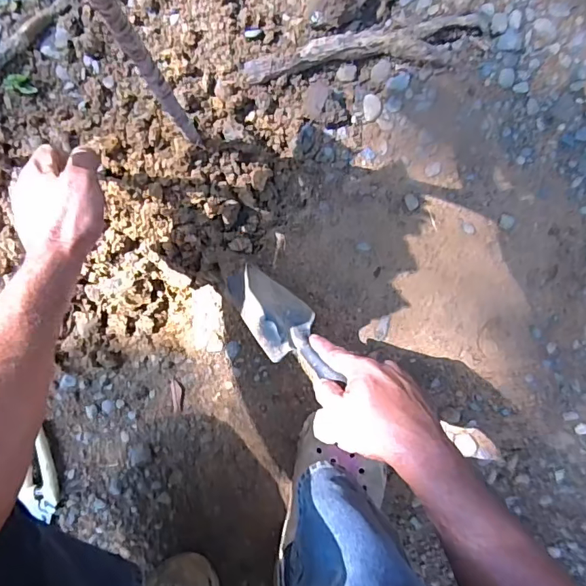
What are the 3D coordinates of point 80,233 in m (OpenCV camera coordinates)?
(-0.174, -0.049, 0.379)

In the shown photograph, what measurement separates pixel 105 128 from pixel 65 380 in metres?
0.306

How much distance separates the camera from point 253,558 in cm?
58.1

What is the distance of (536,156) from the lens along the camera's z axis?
56.2cm

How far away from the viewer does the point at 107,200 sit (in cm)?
52.8

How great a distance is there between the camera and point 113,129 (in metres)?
0.530

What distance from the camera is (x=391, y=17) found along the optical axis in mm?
534

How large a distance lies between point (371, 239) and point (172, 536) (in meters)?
0.440

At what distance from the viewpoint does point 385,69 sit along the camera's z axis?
1.805ft

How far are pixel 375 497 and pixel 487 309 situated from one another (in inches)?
10.13

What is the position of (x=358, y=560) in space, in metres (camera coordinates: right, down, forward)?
(0.045, 0.186, 0.333)

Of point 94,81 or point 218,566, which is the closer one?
point 94,81

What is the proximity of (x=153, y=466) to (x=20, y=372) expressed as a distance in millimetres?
309

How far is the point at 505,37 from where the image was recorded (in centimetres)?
54.5

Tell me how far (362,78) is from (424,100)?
7.7 centimetres

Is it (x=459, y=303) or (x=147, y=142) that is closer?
(x=147, y=142)

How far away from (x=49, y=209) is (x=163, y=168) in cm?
17.6

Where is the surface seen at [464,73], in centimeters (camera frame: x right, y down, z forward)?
(19.9, -25.5, 55.5)

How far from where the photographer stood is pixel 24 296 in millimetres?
340

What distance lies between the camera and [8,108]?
1.756ft

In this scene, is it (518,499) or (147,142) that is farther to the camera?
(518,499)
